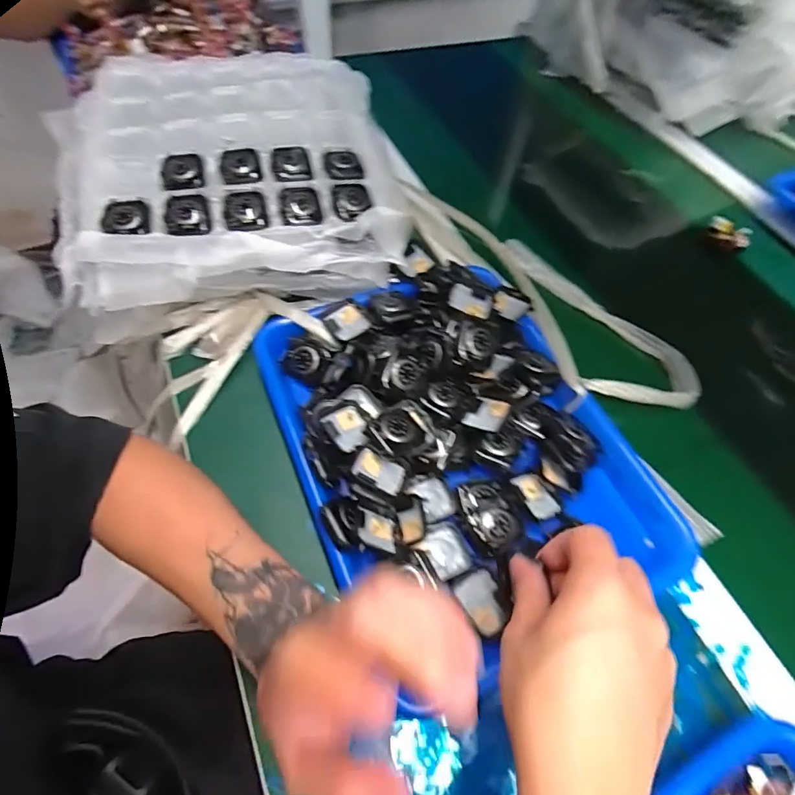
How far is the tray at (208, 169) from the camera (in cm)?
50.6
